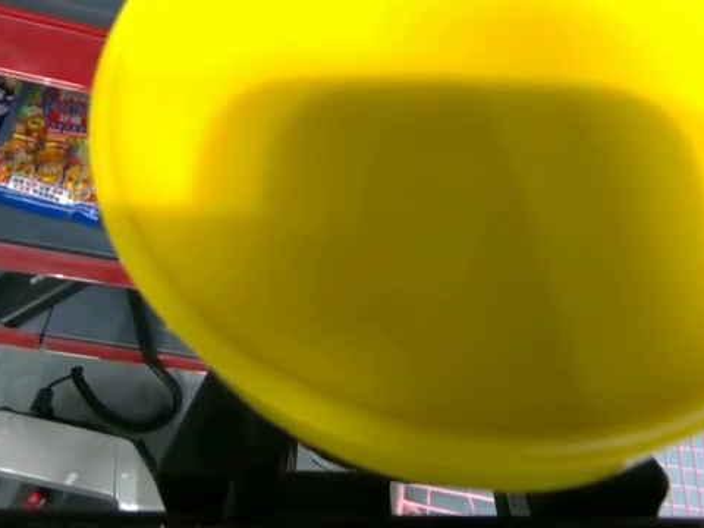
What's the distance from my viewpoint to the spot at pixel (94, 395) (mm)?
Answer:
It's 954 mm away.
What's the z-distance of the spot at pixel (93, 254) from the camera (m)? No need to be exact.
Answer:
Around 0.63 m.
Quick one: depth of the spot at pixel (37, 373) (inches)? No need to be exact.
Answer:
Roughly 38 in.
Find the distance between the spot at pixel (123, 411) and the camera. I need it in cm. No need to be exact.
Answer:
Roughly 96 cm.
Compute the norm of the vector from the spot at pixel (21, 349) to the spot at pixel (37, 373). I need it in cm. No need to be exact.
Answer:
About 6 cm apart.
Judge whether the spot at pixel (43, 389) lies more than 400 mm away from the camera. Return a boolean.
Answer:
true
